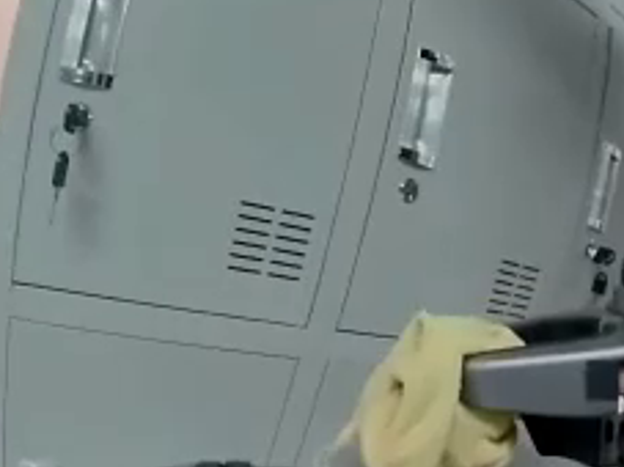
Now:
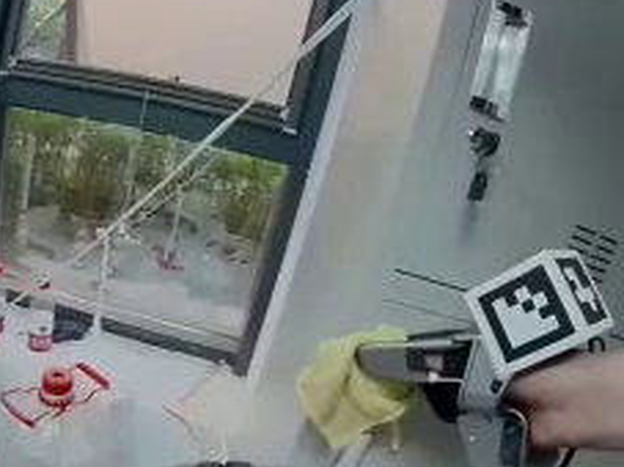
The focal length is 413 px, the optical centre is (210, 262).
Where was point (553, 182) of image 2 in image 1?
[196, 154]
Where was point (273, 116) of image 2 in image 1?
hidden
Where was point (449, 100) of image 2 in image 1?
[36, 78]
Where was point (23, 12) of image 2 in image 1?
out of view
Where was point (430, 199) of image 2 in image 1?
[31, 195]
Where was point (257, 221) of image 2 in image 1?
hidden
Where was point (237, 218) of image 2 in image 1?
hidden
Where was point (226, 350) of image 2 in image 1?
hidden
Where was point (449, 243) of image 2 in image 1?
[67, 244]
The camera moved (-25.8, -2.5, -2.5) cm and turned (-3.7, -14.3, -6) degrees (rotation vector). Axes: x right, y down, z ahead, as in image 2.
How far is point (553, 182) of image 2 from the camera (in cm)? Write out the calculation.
Match in image 1: (196, 154)
Lens distortion: too large to triangulate
Depth: about 33.5 cm
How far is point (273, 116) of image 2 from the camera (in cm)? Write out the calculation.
Match in image 1: hidden, so can't triangulate
Depth: about 100.8 cm
